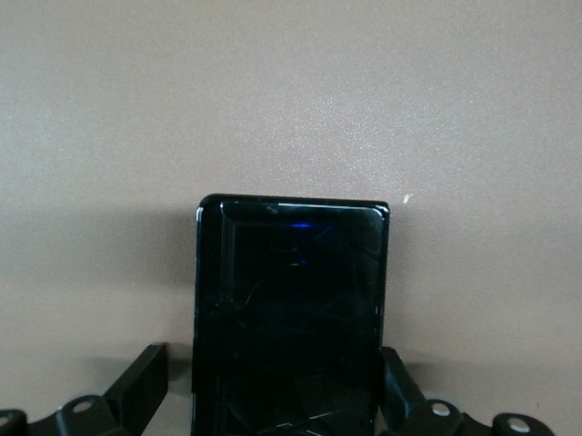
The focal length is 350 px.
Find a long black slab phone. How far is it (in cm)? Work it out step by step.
Position in the image: (291, 290)
Opposite edges: (194, 314), (383, 320)
Size in the image = √((383 - 194)² + (320 - 314)²) = 189 px
Real size ≈ 6.8 cm
Distance from the camera = focal length · real size / size in the image = 350 · 6.8 / 189 = 12.6 cm
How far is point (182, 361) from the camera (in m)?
0.141
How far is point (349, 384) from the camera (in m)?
0.127
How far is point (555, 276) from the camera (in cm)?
13.5
